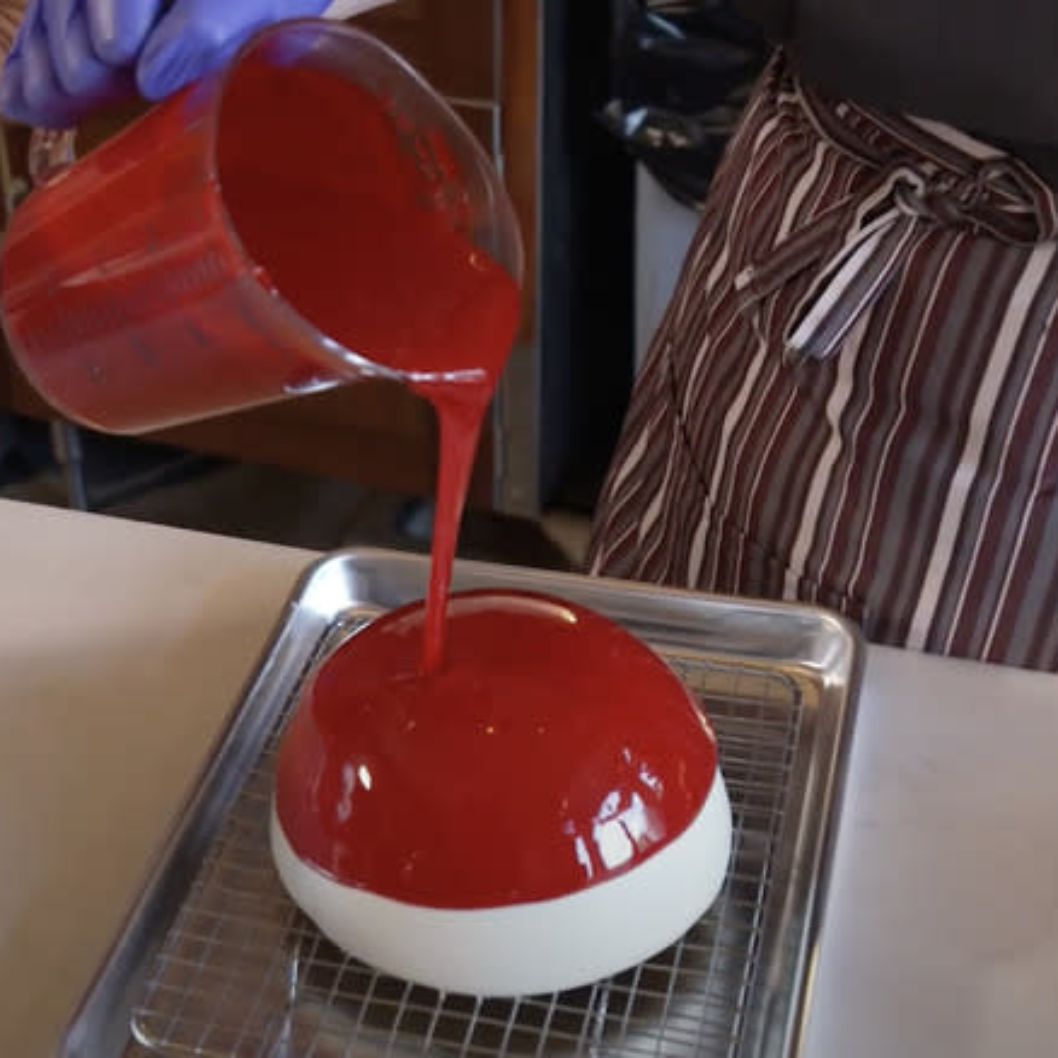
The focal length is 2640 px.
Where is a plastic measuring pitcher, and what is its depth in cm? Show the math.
Position in the image: (206, 242)
Edges: (13, 349), (462, 126)
Size in the image = sqrt((462 - 13)^2 + (349 - 126)^2) = 501 px
Actual size: about 18.0 cm
Depth = focal length * actual size / size in the image = 2640 * 18.0 / 501 = 94.9 cm
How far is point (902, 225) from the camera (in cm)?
111.1
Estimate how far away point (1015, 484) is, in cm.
110.5
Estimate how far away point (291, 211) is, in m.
0.963
